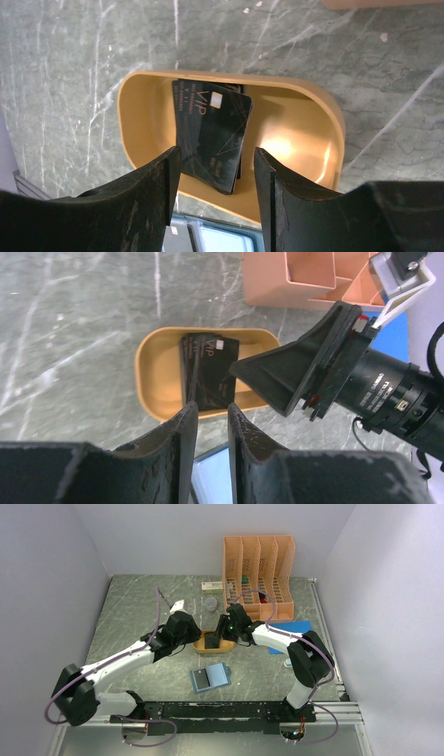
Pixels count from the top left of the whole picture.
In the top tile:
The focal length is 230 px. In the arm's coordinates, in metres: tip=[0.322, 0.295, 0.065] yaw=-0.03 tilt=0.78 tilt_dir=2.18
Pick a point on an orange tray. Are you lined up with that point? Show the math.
Orange tray: at (125, 105)
Going straight down, the gripper lands at: (235, 142)
Error right in the picture ≈ -0.112 m
Error up in the picture ≈ 0.020 m
Picture right, in the arm's axes = (cos(yaw), sin(yaw)) = (cos(-0.03), sin(-0.03)) = (1.000, -0.030)
Picture up, in the arm's axes = (-sin(yaw), cos(yaw)) = (0.030, 1.000)
Move = error right × picture right + error up × picture up = -0.112 × (1.000, -0.030) + 0.020 × (0.030, 1.000) = (-0.111, 0.023) m
Target = tip + move = (0.322, 0.295) + (-0.111, 0.023) = (0.211, 0.318) m
Distance to move = √((-0.111)² + 0.023²) = 0.113 m
Lined up (within 0.02 m)? 0.113 ≥ 0.02, so no
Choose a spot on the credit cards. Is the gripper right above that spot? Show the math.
Credit cards: at (209, 121)
Going straight down, the gripper lands at: (235, 142)
Error right in the picture ≈ -0.023 m
Error up in the picture ≈ 0.014 m
Picture right, in the arm's axes = (cos(yaw), sin(yaw)) = (cos(-0.03), sin(-0.03)) = (1.000, -0.030)
Picture up, in the arm's axes = (-sin(yaw), cos(yaw)) = (0.030, 1.000)
Move = error right × picture right + error up × picture up = -0.023 × (1.000, -0.030) + 0.014 × (0.030, 1.000) = (-0.023, 0.015) m
Target = tip + move = (0.322, 0.295) + (-0.023, 0.015) = (0.299, 0.310) m
Distance to move = √((-0.023)² + 0.015²) = 0.027 m
Lined up (within 0.02 m)? 0.027 ≥ 0.02, so no
